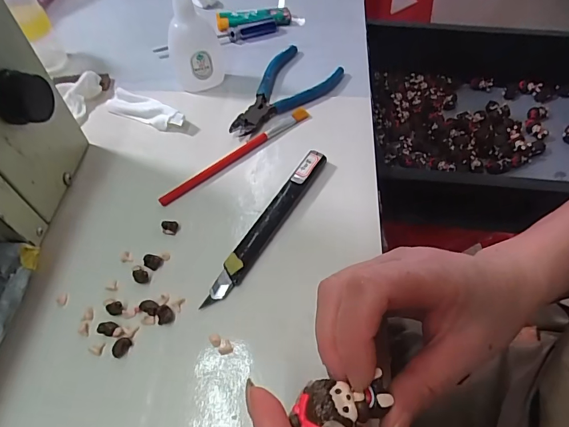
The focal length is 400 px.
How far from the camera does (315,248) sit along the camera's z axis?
0.266 metres

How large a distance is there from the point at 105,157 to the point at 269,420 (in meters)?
0.253

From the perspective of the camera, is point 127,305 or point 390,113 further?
point 390,113

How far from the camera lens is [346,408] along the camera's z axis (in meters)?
0.169

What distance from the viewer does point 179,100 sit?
0.360 metres

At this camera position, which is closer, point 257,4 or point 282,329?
point 282,329

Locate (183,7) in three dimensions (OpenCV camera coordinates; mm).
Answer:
(-77, -159, 313)

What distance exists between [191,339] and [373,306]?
126 mm

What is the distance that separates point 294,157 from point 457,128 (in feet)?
1.681

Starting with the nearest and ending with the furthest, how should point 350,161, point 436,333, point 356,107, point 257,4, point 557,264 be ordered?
1. point 436,333
2. point 557,264
3. point 350,161
4. point 356,107
5. point 257,4

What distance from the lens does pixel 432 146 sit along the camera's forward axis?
2.284ft

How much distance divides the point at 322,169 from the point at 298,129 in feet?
0.174

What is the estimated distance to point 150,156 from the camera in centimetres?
33.0

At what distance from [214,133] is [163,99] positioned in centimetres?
6.2

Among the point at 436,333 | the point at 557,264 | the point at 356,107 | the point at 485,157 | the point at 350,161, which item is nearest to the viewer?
the point at 436,333

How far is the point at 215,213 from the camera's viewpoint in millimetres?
293

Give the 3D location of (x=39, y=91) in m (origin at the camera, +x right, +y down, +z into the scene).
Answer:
(-0.150, -0.075, 0.255)

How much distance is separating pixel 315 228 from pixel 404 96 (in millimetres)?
603

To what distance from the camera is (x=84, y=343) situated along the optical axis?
0.245 meters

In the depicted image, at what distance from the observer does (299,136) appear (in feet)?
1.104

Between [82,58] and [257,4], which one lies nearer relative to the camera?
[82,58]

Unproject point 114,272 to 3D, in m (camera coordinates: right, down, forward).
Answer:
(-0.111, 0.039, 0.269)

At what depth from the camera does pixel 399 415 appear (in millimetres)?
170
